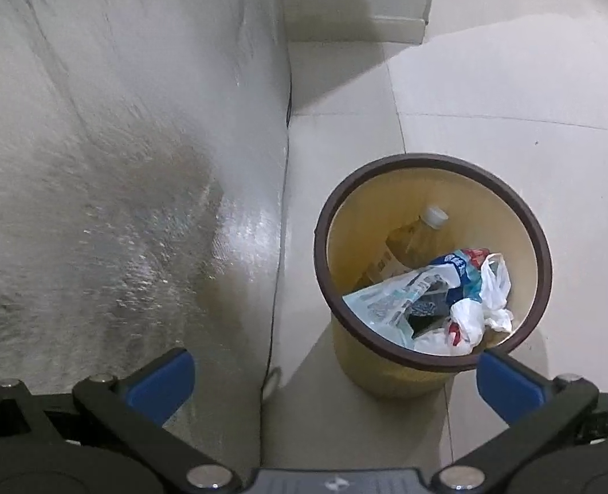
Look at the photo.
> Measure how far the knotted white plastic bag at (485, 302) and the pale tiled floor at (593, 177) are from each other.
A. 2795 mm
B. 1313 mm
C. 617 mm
C
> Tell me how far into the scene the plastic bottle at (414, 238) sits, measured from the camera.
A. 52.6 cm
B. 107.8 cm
A
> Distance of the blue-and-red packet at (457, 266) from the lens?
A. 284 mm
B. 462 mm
B
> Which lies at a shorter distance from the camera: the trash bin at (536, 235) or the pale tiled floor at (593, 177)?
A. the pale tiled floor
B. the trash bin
B
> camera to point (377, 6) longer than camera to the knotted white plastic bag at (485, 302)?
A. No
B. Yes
B
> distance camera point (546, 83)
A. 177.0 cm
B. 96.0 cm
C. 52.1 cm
B
